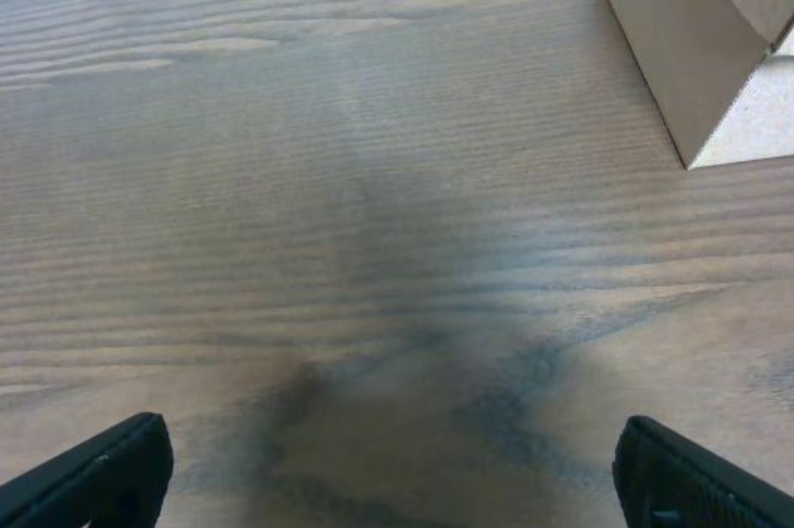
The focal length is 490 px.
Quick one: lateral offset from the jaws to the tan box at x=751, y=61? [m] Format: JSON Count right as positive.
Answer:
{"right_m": 0.12}
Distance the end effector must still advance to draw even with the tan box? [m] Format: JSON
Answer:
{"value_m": 0.10}
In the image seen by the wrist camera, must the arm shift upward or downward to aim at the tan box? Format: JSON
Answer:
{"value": "up"}
